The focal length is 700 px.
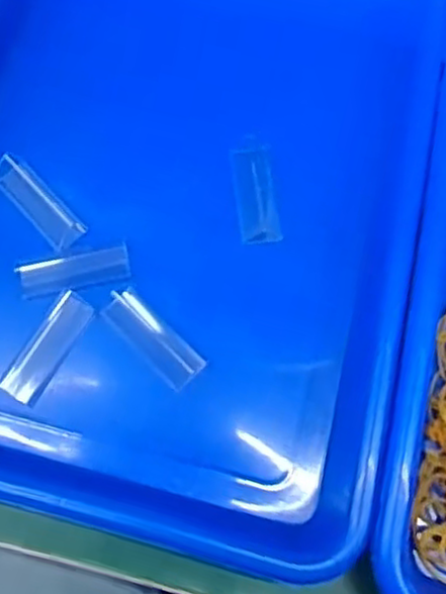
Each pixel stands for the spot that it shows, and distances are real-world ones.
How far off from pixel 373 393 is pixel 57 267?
15.7cm

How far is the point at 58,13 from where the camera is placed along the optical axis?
0.382 meters

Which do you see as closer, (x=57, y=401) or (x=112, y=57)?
(x=57, y=401)

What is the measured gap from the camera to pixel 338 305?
1.122 feet

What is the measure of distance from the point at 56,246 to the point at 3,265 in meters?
0.027

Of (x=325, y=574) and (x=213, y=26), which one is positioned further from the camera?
(x=213, y=26)

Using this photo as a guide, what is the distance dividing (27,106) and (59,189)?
52mm

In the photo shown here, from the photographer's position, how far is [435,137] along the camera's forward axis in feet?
1.136

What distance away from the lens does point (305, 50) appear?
1.267ft

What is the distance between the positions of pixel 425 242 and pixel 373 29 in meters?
0.133

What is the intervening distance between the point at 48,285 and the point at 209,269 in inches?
3.10

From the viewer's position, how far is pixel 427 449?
325 mm

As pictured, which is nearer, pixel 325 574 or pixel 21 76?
pixel 325 574

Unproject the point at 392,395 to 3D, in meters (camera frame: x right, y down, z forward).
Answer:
(0.072, 0.041, 0.313)

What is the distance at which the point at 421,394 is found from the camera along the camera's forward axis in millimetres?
310

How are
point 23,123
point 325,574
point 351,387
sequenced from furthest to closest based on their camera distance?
point 23,123 → point 351,387 → point 325,574

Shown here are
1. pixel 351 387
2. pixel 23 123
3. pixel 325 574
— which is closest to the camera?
pixel 325 574

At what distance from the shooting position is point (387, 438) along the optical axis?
30.7 cm

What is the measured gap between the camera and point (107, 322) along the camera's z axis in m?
0.334

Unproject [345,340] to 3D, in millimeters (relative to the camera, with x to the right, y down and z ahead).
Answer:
(57, 19, 339)

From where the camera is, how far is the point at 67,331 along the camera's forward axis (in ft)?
1.088

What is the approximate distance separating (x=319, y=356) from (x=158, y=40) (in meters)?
0.198

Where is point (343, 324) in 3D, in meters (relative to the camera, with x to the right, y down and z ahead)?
(0.057, 0.012, 0.341)
